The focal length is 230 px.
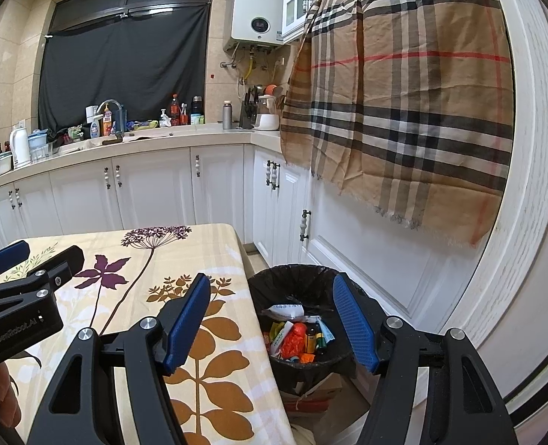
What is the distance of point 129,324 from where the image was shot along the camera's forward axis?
0.825 feet

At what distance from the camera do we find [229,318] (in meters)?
0.287

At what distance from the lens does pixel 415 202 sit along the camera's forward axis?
351mm

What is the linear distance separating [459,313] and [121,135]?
1837 millimetres

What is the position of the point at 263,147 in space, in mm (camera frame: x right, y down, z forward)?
(-51, -366, 1093)

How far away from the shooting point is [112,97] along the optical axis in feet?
4.045

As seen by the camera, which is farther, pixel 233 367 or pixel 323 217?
pixel 323 217

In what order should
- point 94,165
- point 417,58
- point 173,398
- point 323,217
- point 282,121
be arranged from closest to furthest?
point 173,398 → point 417,58 → point 282,121 → point 323,217 → point 94,165

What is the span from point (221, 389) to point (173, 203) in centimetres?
115.1

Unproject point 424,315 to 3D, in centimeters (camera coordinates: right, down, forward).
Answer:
(32.1, 19.9, 38.9)

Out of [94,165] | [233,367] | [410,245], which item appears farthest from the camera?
[94,165]

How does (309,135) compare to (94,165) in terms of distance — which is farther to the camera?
(94,165)

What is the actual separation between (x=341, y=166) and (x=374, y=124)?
0.432 feet

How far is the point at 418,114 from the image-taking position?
0.978ft

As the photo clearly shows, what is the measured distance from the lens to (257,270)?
134.0 centimetres

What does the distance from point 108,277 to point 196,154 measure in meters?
0.929

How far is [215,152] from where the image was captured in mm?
1168

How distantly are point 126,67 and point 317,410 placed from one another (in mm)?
2245

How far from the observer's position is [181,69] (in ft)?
4.447

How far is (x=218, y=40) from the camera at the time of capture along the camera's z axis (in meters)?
1.307

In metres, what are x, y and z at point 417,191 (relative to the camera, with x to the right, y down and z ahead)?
(0.248, -0.052, 0.343)

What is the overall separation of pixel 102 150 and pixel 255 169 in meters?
0.850

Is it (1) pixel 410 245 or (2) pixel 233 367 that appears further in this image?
(1) pixel 410 245
